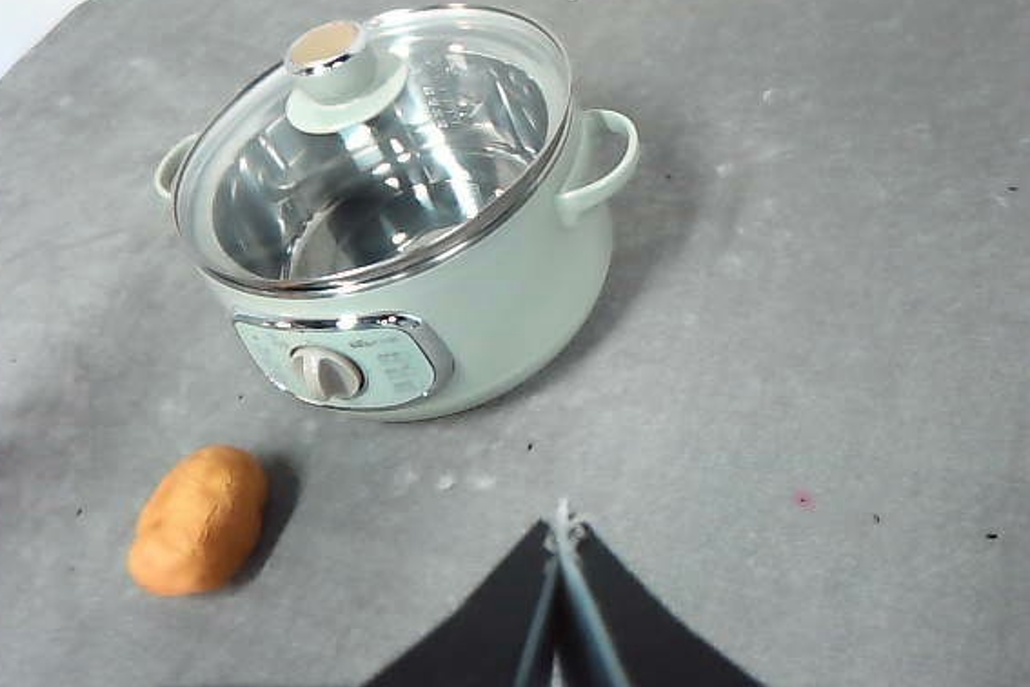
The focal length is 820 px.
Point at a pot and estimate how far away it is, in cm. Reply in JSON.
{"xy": [455, 309], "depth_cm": 42.1}
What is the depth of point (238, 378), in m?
0.570
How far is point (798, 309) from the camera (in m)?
0.503
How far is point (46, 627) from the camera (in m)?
0.485
